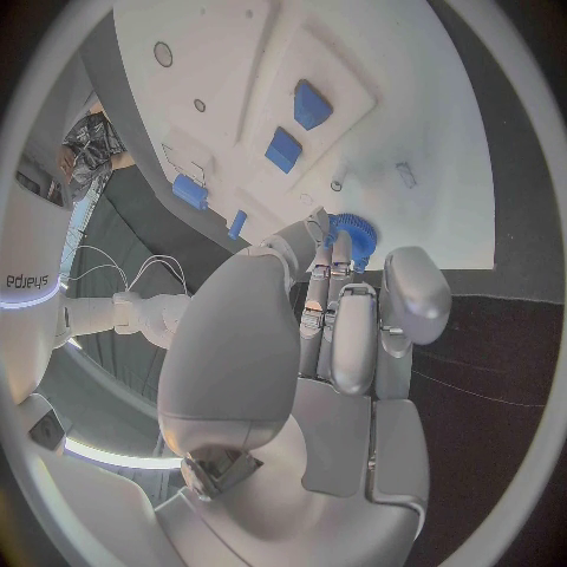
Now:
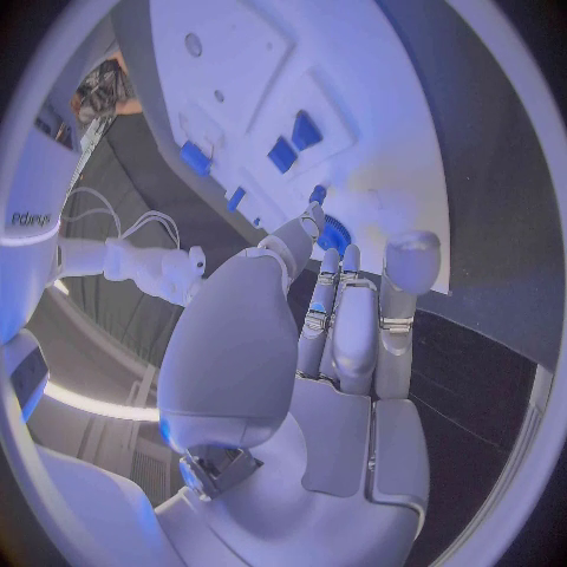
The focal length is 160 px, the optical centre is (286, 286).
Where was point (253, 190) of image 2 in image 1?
[254, 211]
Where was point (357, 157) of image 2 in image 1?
[379, 125]
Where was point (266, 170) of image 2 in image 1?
[266, 180]
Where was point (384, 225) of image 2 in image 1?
[418, 205]
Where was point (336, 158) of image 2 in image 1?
[351, 135]
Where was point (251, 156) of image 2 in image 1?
[246, 169]
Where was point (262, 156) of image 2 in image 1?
[259, 161]
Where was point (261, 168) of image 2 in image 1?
[260, 180]
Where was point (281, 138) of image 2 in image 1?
[280, 129]
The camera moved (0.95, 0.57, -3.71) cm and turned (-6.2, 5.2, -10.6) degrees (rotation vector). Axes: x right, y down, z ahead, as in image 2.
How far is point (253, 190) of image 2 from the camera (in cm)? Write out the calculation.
In image 1: (254, 211)
Lens distortion: too large to triangulate
Depth ≈ 24.4 cm
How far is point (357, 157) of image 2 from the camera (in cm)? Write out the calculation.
In image 1: (379, 125)
Lens distortion: too large to triangulate
Depth ≈ 10.5 cm
